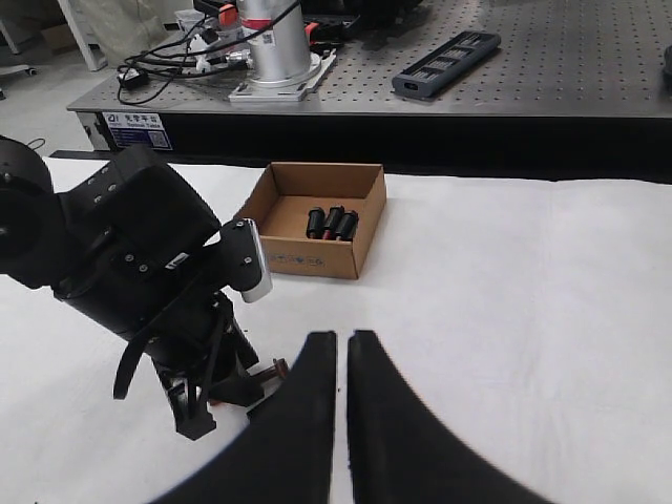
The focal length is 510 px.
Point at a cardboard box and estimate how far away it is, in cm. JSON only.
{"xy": [314, 258], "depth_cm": 52.9}
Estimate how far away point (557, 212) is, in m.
0.560
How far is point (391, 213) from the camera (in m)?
0.609
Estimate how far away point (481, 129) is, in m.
0.662
